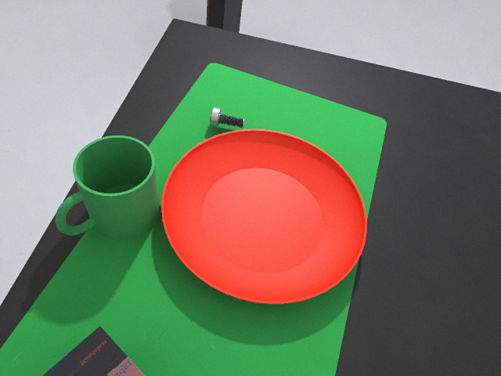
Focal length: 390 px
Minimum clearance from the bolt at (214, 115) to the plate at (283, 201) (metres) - 0.024 meters
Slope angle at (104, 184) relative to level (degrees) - 90°
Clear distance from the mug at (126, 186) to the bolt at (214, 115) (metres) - 0.137 meters
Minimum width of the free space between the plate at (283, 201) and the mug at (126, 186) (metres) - 0.005 meters
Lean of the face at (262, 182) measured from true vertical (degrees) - 90°
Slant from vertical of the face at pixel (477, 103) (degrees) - 90°
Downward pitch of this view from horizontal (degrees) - 53°
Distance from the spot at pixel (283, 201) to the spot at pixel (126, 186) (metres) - 0.207 meters
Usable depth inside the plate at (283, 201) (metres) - 0.029 meters
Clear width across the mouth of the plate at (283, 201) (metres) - 0.250 meters
